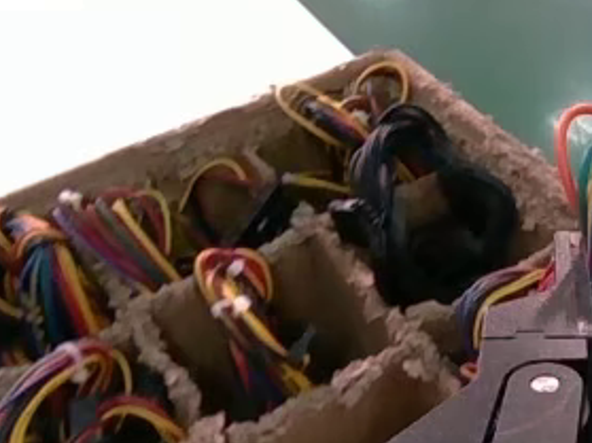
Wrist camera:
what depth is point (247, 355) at 38.3 cm
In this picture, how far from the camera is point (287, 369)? 38.9 cm
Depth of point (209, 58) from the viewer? 100.0 cm
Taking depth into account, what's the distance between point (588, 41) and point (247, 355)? 183.2 cm
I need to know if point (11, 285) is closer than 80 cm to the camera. yes
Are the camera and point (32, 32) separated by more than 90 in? no
